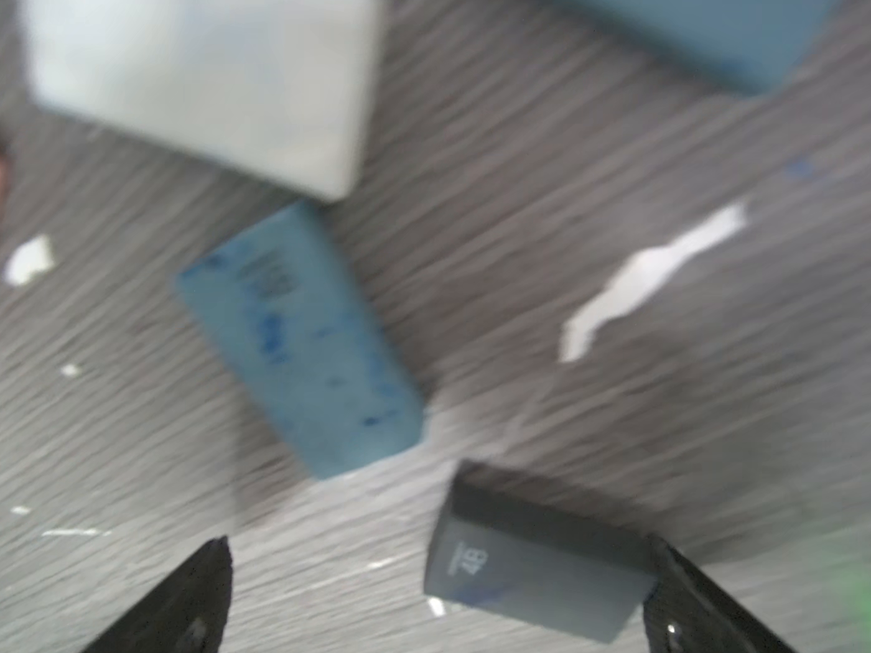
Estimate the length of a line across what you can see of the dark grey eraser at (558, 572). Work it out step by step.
Actual size ~ 4.5 cm
Edges: (434, 533), (644, 599)
Apparent size = sqrt((644 - 434)**2 + (599 - 533)**2) = 220 px
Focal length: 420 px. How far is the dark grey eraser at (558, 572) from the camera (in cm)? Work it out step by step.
Depth = focal length * actual size / apparent size = 420 * 4.5 / 220 = 8.6 cm
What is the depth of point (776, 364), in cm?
7.1
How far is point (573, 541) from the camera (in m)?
0.085
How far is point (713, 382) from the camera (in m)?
0.073
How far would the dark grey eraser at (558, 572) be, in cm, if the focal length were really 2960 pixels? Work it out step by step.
Depth = focal length * actual size / apparent size = 2960 * 4.5 / 220 = 60.5 cm
